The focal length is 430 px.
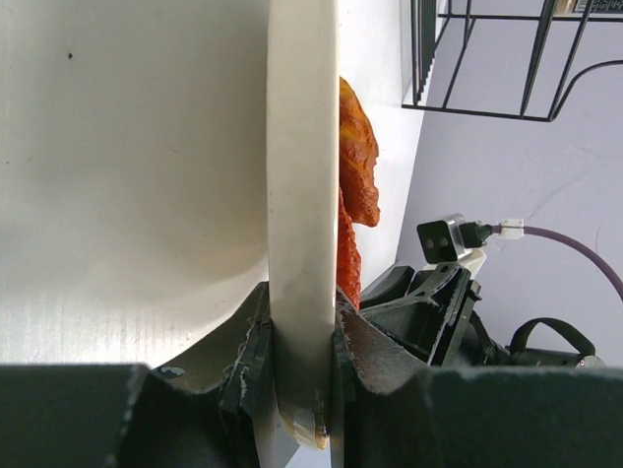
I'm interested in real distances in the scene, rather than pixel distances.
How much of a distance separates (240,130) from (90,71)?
0.300 ft

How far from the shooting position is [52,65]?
12.2cm

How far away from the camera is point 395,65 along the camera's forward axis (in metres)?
0.465

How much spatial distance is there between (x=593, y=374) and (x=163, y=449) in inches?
1.51

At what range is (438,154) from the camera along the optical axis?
28.57 inches

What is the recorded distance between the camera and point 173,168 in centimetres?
17.8

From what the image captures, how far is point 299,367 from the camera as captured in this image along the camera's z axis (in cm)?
10.6

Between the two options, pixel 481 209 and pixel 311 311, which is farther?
pixel 481 209

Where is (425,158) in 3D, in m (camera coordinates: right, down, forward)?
(0.195, -0.129, 0.734)

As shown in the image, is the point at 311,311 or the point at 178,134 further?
the point at 178,134

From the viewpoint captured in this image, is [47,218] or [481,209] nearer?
[47,218]

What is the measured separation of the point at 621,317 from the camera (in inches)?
25.89

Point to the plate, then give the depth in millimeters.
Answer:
[302,175], 97 millimeters

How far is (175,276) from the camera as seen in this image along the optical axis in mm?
194

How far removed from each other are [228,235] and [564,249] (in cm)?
62.9

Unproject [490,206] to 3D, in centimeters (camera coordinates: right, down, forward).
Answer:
(29.6, -4.5, 70.7)

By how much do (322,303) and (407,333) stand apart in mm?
249

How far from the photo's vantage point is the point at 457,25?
0.671 metres
